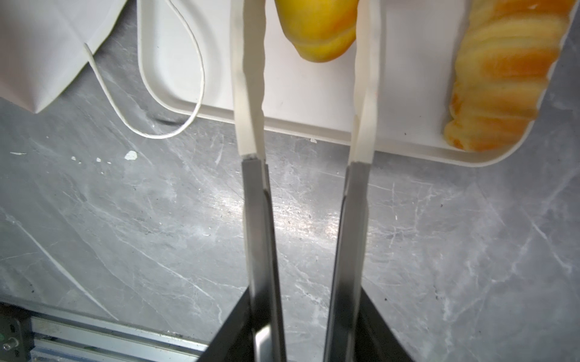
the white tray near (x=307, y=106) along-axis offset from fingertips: 11.5 cm.
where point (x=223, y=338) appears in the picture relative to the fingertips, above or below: Below.
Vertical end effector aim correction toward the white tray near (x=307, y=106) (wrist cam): Up.
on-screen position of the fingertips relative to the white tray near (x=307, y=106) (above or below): Below.
